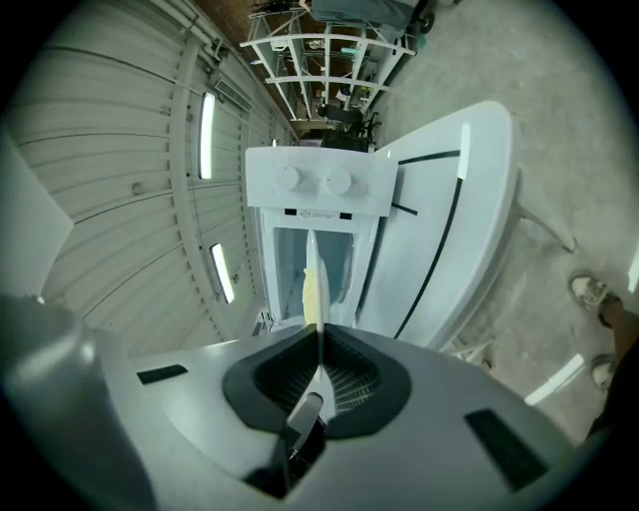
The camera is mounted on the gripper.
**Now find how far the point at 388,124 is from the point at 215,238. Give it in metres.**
That's roughly 3.442 metres.

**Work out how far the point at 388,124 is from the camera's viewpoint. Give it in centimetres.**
Around 168.7 centimetres.

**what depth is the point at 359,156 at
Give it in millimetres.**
Its depth is about 195 millimetres.

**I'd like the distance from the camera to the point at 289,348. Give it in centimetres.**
Roughly 7.3 centimetres.

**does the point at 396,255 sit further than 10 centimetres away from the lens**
yes

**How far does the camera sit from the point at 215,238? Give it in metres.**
Somewhere near 2.455 metres.

